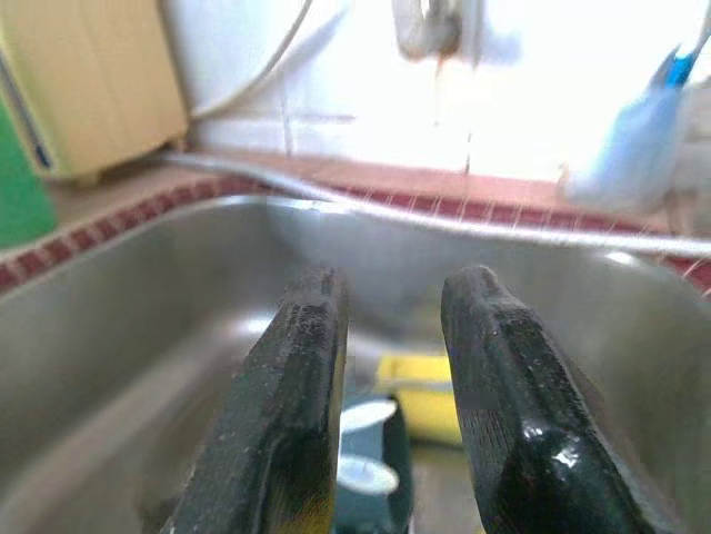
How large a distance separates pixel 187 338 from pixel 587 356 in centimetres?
32.9

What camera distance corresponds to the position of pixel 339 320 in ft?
0.248

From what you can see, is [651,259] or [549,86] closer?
[651,259]

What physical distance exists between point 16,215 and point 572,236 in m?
0.372

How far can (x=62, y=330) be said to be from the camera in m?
0.321

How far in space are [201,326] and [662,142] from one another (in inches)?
15.04

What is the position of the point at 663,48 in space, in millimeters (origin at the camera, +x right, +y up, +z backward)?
(199, 136, -290)

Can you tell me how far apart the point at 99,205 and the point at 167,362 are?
0.146m

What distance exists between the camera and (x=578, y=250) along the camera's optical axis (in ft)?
0.909

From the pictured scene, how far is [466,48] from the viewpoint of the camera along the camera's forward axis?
34.5 centimetres

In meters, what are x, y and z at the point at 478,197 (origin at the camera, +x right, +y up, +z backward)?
(0.092, 0.047, -0.338)

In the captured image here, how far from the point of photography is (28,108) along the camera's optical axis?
13.30 inches

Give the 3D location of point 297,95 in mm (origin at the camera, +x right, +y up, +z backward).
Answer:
(-56, 159, -433)

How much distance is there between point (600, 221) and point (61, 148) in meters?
0.407

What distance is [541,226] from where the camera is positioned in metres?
0.292

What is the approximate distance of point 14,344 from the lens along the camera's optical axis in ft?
0.971

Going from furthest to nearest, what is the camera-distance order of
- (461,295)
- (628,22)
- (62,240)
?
1. (62,240)
2. (628,22)
3. (461,295)

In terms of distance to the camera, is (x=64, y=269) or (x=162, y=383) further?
(x=162, y=383)

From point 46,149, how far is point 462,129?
0.336 meters

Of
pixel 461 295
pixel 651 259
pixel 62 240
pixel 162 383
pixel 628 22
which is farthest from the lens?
pixel 162 383

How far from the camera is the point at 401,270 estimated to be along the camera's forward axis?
0.353m

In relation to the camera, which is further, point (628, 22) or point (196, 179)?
point (196, 179)

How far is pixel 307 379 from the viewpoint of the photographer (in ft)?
0.198
